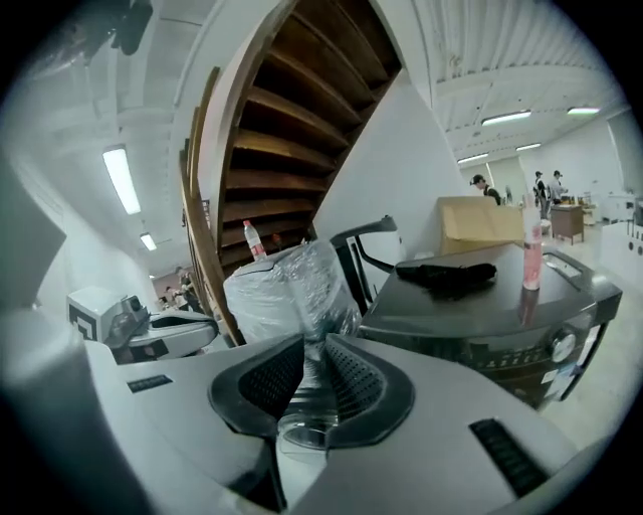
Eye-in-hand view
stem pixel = not in view
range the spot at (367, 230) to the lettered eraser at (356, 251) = not in frame
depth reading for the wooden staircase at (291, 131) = 934 mm
